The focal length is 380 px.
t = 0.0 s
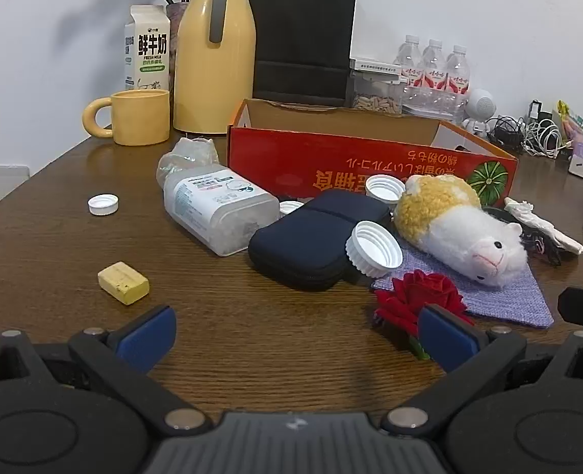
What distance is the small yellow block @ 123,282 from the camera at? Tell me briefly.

22.7cm or so.

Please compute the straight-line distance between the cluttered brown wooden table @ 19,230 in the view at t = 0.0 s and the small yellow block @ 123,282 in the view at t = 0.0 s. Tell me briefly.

About 16.0cm apart.

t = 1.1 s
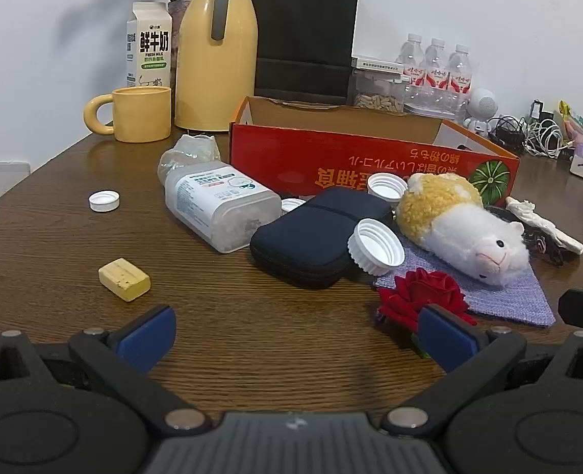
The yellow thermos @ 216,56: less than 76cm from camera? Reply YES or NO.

YES

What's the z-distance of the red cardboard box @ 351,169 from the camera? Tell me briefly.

Somewhere near 37.6cm.

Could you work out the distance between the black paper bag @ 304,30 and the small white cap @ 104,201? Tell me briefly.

Best guess: 54.9cm.

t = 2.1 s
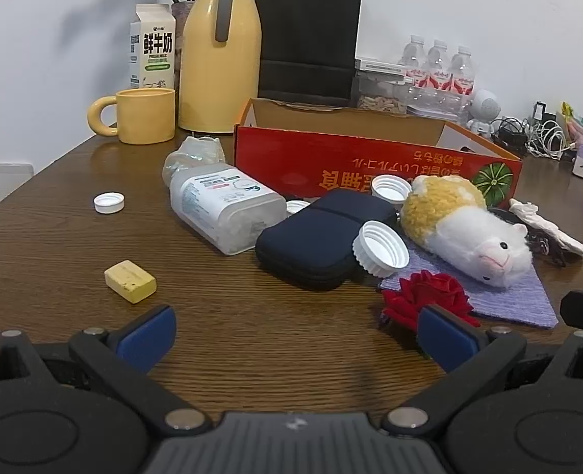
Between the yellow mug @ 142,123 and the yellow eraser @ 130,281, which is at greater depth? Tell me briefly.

The yellow mug, I'd say.

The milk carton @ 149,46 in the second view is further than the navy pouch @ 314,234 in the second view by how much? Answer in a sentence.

It's 34.0cm deeper.

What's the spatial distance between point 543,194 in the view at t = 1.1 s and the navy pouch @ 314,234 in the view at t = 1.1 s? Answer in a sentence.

They're about 47.4cm apart.

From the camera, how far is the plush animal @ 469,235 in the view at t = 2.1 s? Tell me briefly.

Around 26.2cm.

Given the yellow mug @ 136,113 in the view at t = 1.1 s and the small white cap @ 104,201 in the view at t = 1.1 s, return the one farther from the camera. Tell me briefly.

Looks like the yellow mug.

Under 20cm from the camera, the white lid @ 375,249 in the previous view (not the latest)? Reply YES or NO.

NO

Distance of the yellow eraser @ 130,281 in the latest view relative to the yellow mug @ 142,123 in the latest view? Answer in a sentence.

It comes to 37.8cm.

